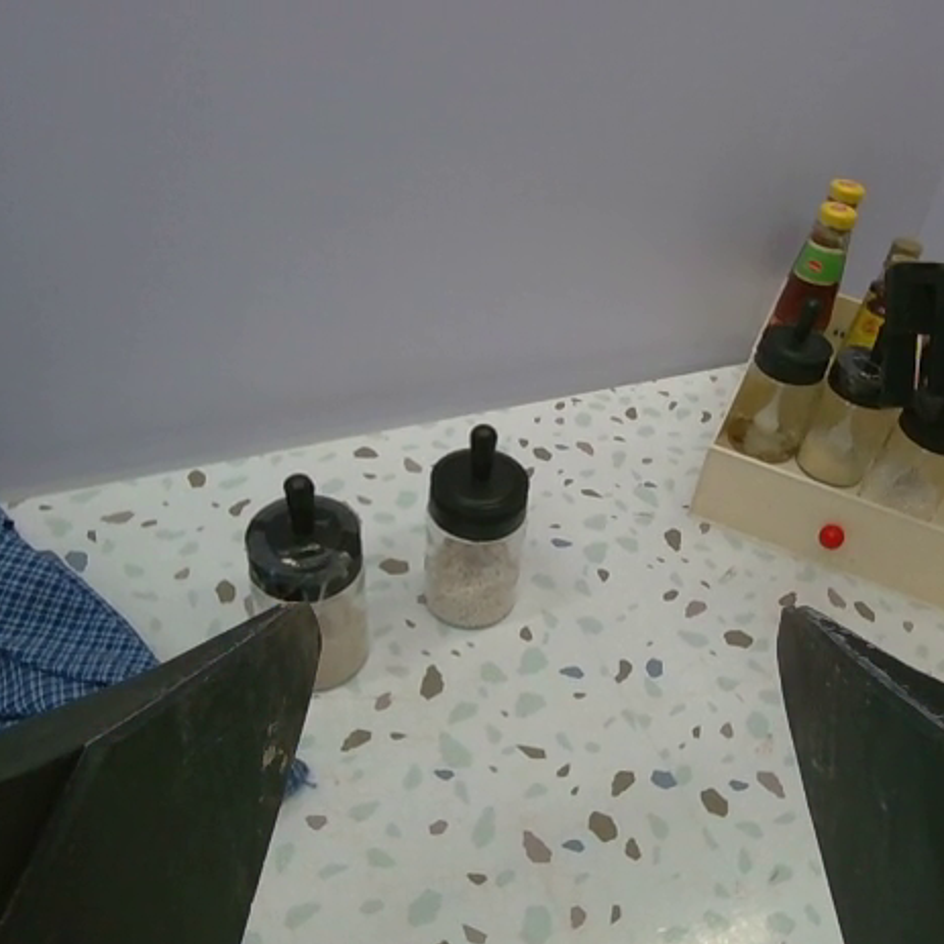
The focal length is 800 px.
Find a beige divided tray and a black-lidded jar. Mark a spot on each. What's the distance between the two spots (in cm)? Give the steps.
Beige divided tray: pixel (773, 504), depth ≈ 62.1 cm
Black-lidded jar: pixel (302, 541), depth ≈ 42.9 cm
Difference across the image ≈ 29.9 cm
Depth difference = 62.1 - 42.9 = 19.2 cm
Distance = √(difference across the image² + depth difference²) = √(29.9² + 19.2²) = 35.5 cm
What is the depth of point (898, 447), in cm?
63.3
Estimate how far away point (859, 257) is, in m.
0.89
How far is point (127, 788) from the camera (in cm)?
8.5
